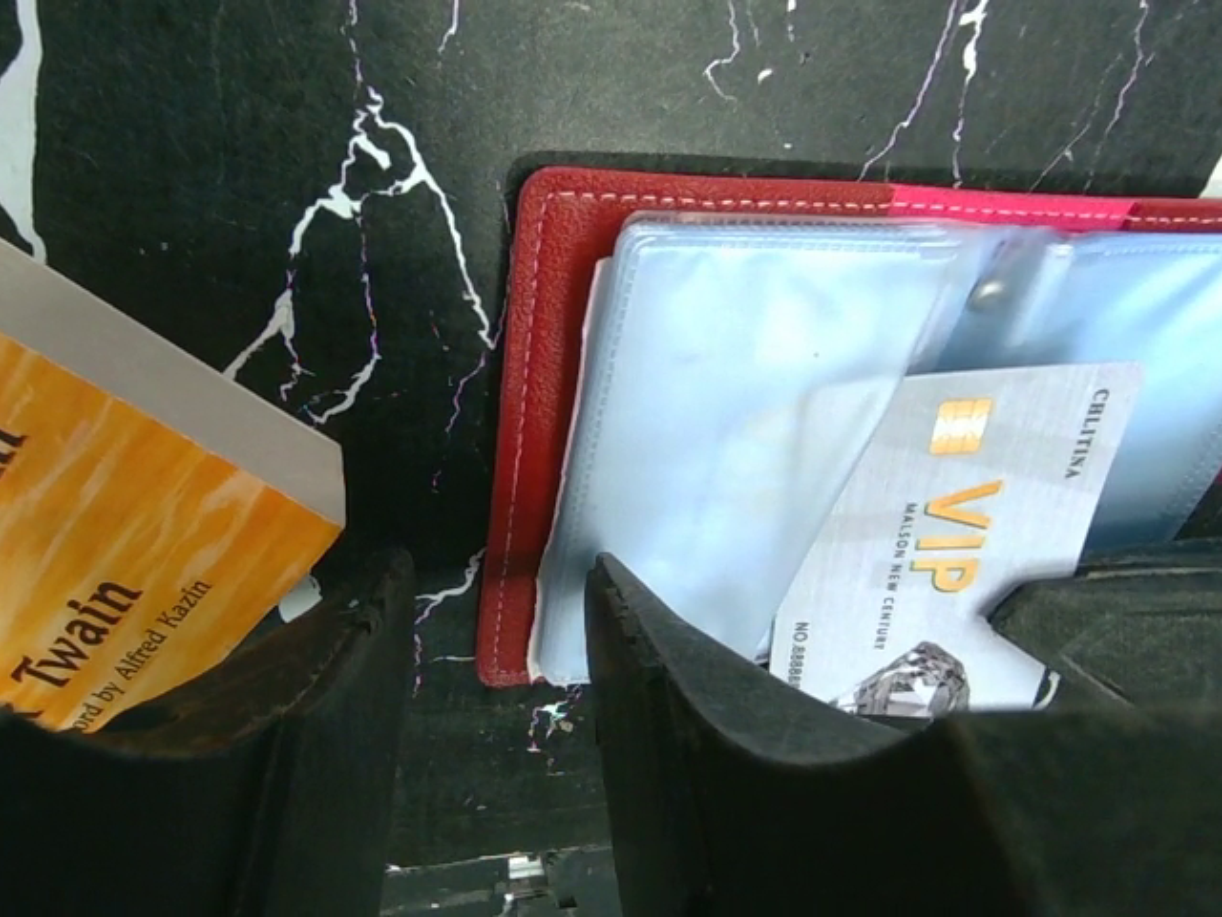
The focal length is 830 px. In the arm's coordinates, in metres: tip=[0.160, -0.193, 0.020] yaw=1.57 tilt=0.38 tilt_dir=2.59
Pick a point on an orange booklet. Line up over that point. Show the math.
Orange booklet: pixel (25, 514)
Going straight down, the gripper lands at: (489, 547)
Gap right in the picture ≈ -0.067 m
Gap up in the picture ≈ 0.031 m
Picture right, in the arm's axes = (cos(yaw), sin(yaw)) = (cos(1.57), sin(1.57)) = (0.001, 1.000)
Picture up, in the arm's axes = (-sin(yaw), cos(yaw)) = (-1.000, 0.001)
Move = gap right * picture right + gap up * picture up = -0.067 * (0.001, 1.000) + 0.031 * (-1.000, 0.001) = (-0.031, -0.067) m
Target = tip + move = (0.160, -0.193) + (-0.031, -0.067) = (0.129, -0.260) m
Distance to move = sqrt((-0.031)^2 + (-0.067)^2) = 0.074 m
Already lined up (within 0.02 m)? 0.074 >= 0.02, so no
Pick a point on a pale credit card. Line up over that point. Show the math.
Pale credit card: pixel (959, 520)
Going straight down, the gripper lands at: (489, 547)
Gap right in the picture ≈ 0.086 m
Gap up in the picture ≈ 0.005 m
Picture right, in the arm's axes = (cos(yaw), sin(yaw)) = (cos(1.57), sin(1.57)) = (0.001, 1.000)
Picture up, in the arm's axes = (-sin(yaw), cos(yaw)) = (-1.000, 0.001)
Move = gap right * picture right + gap up * picture up = 0.086 * (0.001, 1.000) + 0.005 * (-1.000, 0.001) = (-0.005, 0.086) m
Target = tip + move = (0.160, -0.193) + (-0.005, 0.086) = (0.155, -0.107) m
Distance to move = sqrt((-0.005)^2 + 0.086^2) = 0.086 m
Already lined up (within 0.02 m)? 0.086 >= 0.02, so no
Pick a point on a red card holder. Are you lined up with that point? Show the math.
Red card holder: pixel (575, 201)
Going straight down, the gripper lands at: (489, 547)
Gap right in the picture ≈ 0.012 m
Gap up in the picture ≈ 0.063 m
Picture right, in the arm's axes = (cos(yaw), sin(yaw)) = (cos(1.57), sin(1.57)) = (0.001, 1.000)
Picture up, in the arm's axes = (-sin(yaw), cos(yaw)) = (-1.000, 0.001)
Move = gap right * picture right + gap up * picture up = 0.012 * (0.001, 1.000) + 0.063 * (-1.000, 0.001) = (-0.063, 0.012) m
Target = tip + move = (0.160, -0.193) + (-0.063, 0.012) = (0.097, -0.181) m
Distance to move = sqrt((-0.063)^2 + 0.012^2) = 0.064 m
Lined up (within 0.02 m)? 0.064 >= 0.02, so no
